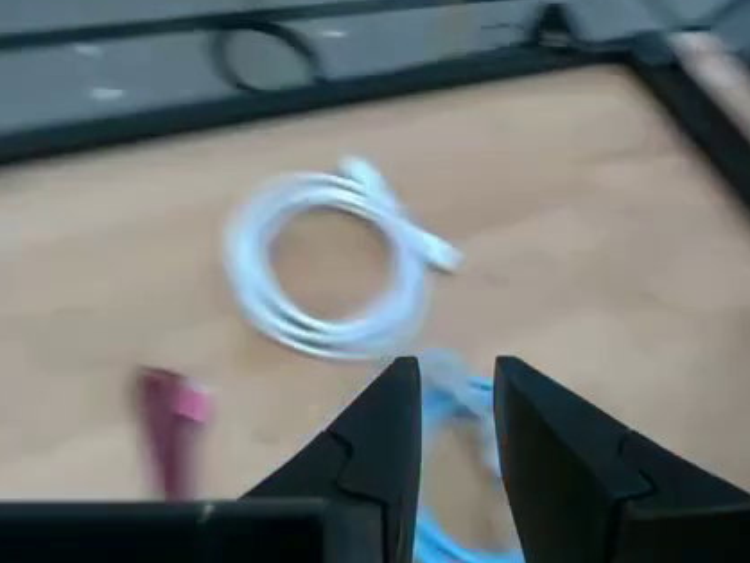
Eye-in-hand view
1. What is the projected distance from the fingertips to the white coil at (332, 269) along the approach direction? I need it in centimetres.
31.7 cm
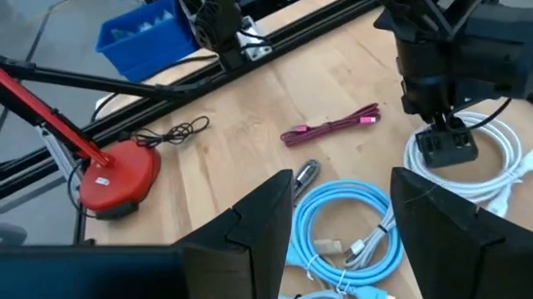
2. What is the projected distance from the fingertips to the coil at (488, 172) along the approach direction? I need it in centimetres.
26.8 cm
